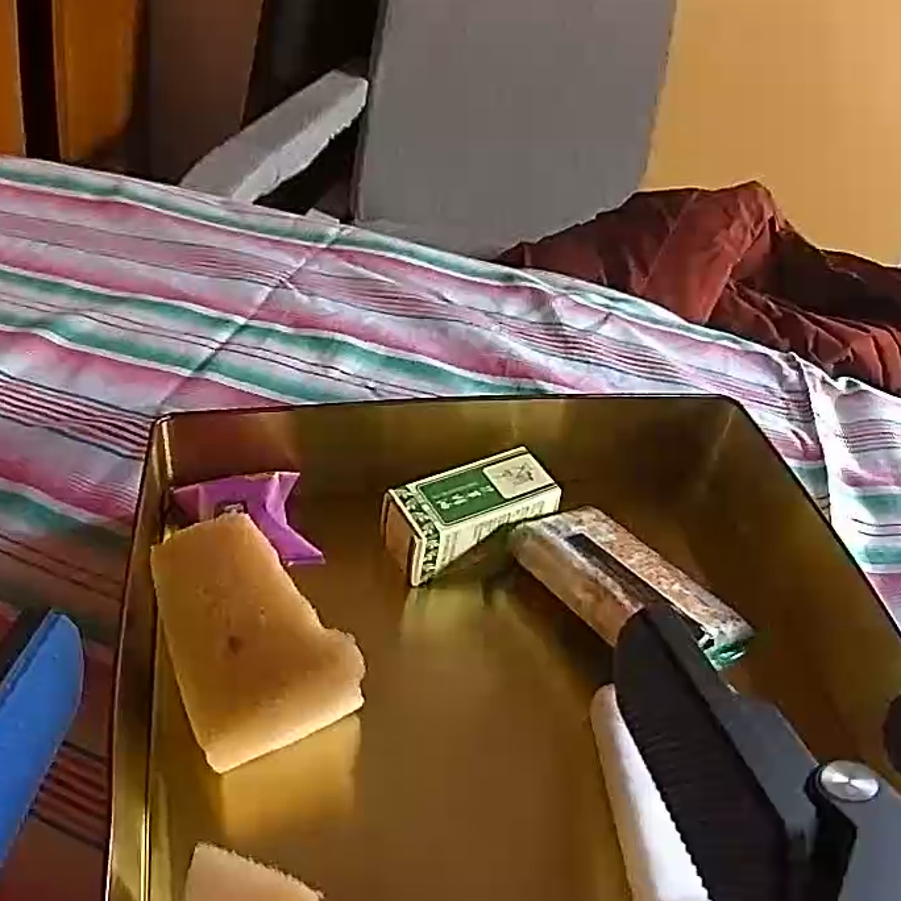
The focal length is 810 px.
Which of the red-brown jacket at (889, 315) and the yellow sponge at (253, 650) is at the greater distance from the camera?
the red-brown jacket
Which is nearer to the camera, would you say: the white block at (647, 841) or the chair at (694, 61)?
the white block
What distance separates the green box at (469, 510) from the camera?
32.6 centimetres
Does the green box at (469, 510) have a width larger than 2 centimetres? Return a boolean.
true
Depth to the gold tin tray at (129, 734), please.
22.5 centimetres
